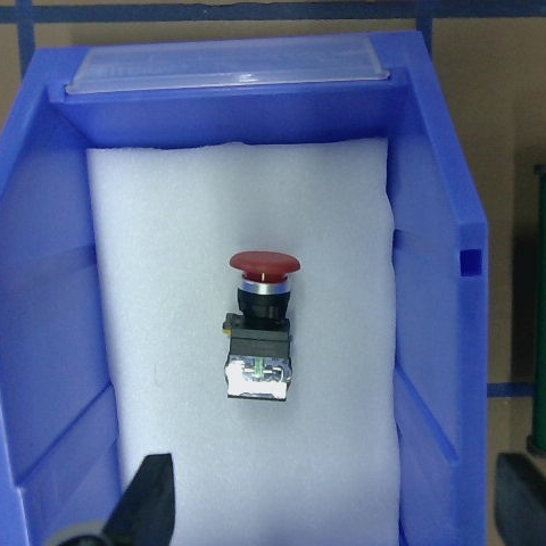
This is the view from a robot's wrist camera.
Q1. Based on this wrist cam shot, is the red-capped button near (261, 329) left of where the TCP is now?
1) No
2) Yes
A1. 2) Yes

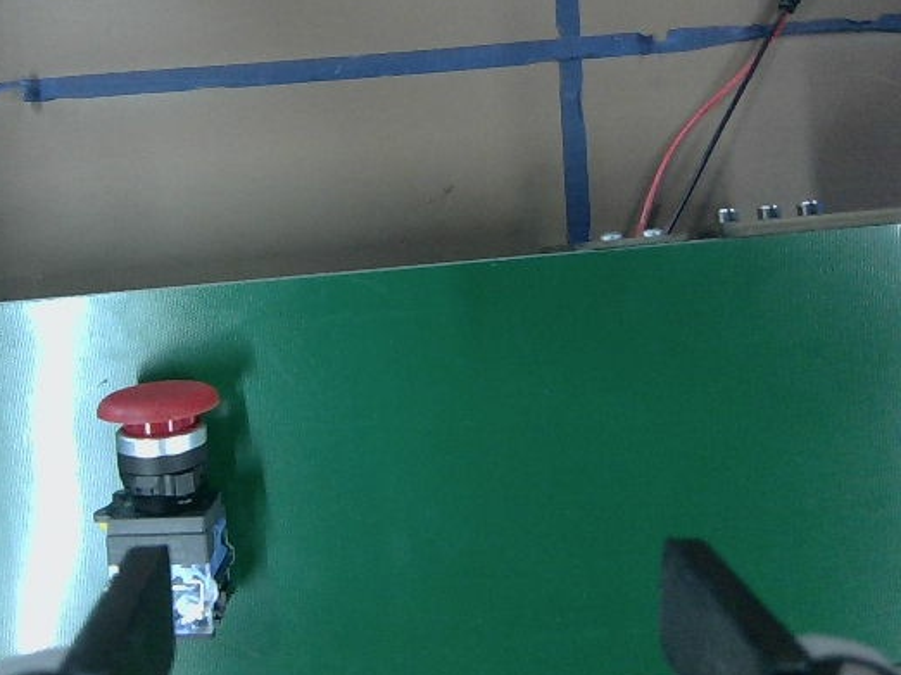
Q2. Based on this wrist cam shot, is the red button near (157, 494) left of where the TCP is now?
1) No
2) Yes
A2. 2) Yes

